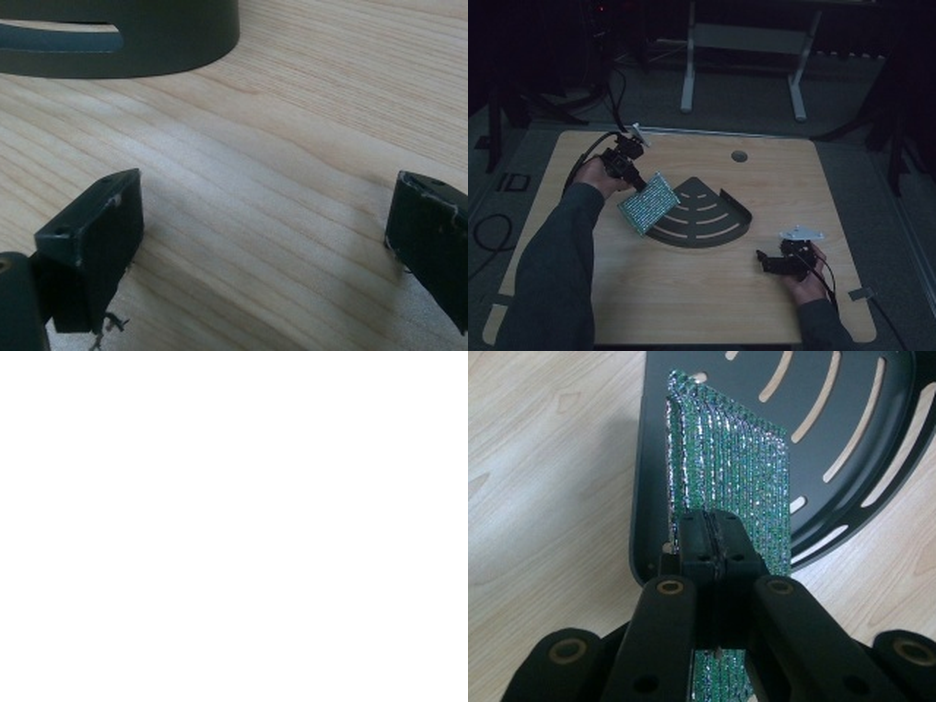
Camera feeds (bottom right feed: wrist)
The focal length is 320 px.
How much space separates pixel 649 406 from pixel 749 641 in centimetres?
19.5

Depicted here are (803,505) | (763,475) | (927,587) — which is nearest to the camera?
(763,475)

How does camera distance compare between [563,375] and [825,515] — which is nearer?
[563,375]

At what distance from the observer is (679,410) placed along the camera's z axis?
11.7 centimetres

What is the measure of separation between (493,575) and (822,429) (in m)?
0.266

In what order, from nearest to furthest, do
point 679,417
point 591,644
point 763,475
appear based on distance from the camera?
point 591,644, point 679,417, point 763,475

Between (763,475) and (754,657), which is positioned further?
(763,475)

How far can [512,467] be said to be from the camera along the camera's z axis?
0.208 m

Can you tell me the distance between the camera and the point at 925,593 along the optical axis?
0.277 m

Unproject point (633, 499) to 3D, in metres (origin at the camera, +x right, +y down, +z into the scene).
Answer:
(-0.049, -0.019, 0.224)

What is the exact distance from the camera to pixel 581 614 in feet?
0.709

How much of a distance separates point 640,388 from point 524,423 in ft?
0.282

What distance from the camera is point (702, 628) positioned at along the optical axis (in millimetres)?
84

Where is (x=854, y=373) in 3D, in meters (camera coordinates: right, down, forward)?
(0.123, -0.124, 0.267)

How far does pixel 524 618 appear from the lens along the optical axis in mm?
208

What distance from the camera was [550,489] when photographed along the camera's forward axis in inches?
8.38

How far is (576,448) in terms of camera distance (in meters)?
0.217

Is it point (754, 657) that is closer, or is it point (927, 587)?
point (754, 657)

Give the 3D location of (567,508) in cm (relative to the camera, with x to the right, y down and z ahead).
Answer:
(-9.4, -1.3, 21.5)

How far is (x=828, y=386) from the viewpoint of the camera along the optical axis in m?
0.262

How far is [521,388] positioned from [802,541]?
0.761 feet

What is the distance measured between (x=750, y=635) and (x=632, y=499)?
165 mm

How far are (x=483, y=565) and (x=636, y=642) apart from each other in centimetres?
20.0
